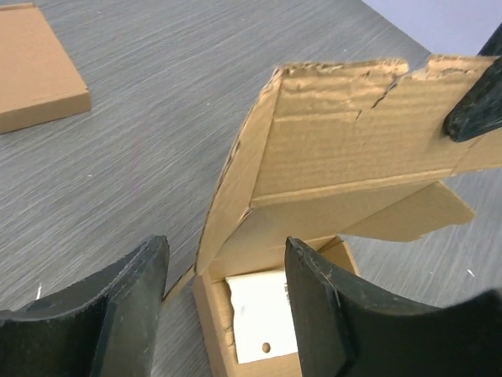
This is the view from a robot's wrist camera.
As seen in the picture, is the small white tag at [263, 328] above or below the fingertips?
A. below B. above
A
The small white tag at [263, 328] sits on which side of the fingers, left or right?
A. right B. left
A
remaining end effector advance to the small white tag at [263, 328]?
1.2cm
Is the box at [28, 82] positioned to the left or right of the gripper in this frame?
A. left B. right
A
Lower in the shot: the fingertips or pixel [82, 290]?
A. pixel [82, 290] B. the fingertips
A
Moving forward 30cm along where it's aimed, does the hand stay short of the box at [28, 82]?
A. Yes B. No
B
